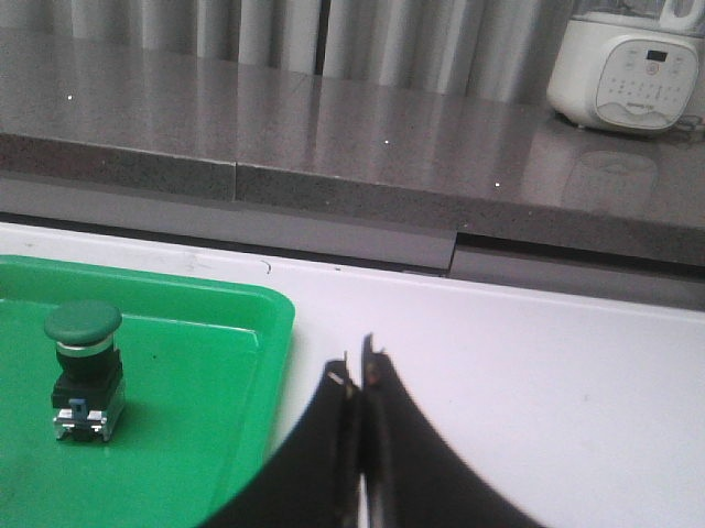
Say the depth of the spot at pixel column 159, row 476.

Close to 30.2 centimeters.

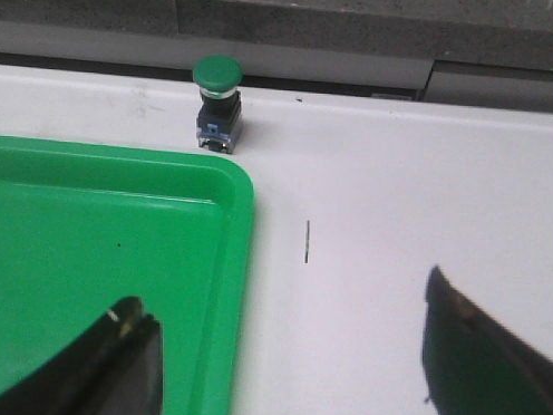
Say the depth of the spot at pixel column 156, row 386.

Close to 11.4 centimeters.

